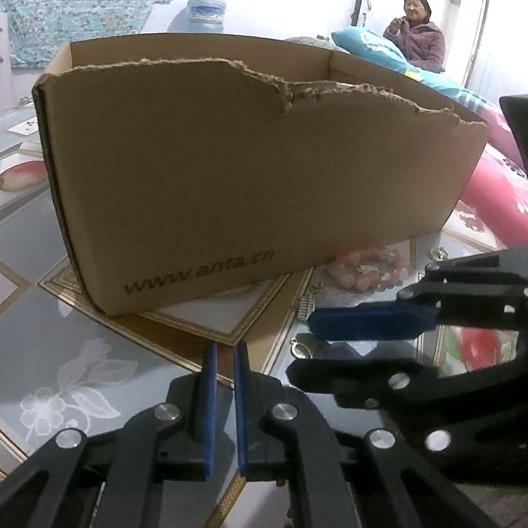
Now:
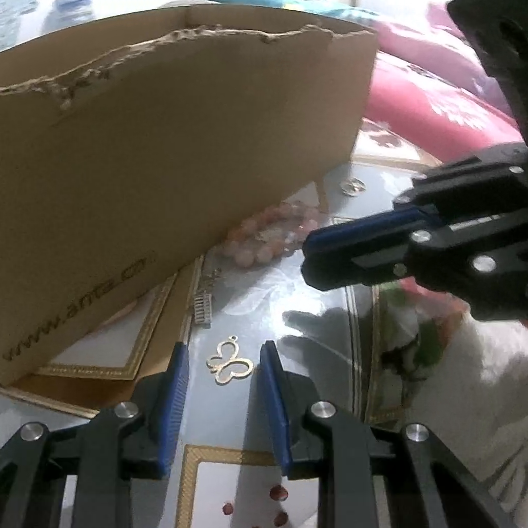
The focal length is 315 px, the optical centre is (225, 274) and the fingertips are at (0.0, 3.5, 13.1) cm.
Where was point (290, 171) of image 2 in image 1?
[395, 224]
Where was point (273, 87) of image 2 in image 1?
[411, 153]
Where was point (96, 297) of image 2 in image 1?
[225, 268]
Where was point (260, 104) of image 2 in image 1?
[395, 160]
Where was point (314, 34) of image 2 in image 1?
[448, 116]
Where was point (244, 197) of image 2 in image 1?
[358, 233]
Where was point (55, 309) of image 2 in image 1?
[190, 264]
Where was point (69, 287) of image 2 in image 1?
[211, 250]
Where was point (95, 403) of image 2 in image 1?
[193, 354]
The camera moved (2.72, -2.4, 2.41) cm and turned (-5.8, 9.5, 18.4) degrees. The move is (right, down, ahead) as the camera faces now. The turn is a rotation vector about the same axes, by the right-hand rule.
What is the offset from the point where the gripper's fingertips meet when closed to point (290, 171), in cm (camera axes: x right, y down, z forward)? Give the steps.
Same point in image 1: (395, 224)
Lens distortion: too large to triangulate
Depth by eye ≈ 18.0 cm
Right of the camera ≈ 3.9 cm
Down from the camera ≈ -6.2 cm
Offset = (right, down, depth) - fingertips = (3.9, -6.2, 18.0) - (0.0, 3.5, 13.1) = (3.9, -9.7, 4.9) cm
Between the fingers? no
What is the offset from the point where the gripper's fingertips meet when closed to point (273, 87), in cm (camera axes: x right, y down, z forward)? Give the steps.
Same point in image 1: (411, 153)
Lens distortion: too large to triangulate
Depth by eye ≈ 12.1 cm
Right of the camera ≈ 2.1 cm
Down from the camera ≈ -8.3 cm
Offset = (right, down, depth) - fingertips = (2.1, -8.3, 12.1) - (0.0, 3.5, 13.1) = (2.1, -11.8, -1.0) cm
Between the fingers? no
